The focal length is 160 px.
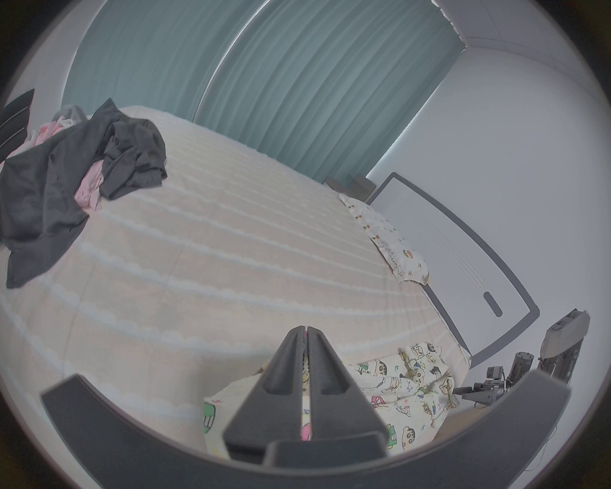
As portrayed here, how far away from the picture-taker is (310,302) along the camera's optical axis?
1.006 ft

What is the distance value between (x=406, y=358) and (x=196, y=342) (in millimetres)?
433

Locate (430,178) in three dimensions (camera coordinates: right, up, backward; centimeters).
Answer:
(96.5, 50.5, -102.2)

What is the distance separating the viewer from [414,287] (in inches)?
29.32

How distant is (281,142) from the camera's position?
123.3 cm

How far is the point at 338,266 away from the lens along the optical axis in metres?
0.467

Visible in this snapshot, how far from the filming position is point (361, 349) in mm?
284

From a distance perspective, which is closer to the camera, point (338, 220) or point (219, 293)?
point (219, 293)

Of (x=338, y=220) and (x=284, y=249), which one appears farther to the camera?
(x=338, y=220)

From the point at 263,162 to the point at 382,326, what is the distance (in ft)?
3.024

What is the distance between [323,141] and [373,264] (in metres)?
1.201

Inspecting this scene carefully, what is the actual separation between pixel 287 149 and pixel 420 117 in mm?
1373

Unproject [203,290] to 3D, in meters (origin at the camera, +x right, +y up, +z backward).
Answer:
(-0.142, -0.065, -0.208)

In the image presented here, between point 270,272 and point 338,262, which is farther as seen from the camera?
point 338,262

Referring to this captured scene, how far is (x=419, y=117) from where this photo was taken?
117.0 centimetres

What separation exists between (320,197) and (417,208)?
0.754 metres

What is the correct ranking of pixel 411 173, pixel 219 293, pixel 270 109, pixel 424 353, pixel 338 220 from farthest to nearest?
1. pixel 411 173
2. pixel 270 109
3. pixel 338 220
4. pixel 424 353
5. pixel 219 293

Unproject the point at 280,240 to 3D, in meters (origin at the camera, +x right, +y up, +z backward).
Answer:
(-0.058, 0.010, -0.401)

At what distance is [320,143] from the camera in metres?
1.313

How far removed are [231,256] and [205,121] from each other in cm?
133.1

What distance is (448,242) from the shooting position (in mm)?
822

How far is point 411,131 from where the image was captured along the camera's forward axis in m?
1.239

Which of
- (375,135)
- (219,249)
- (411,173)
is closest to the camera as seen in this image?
(219,249)
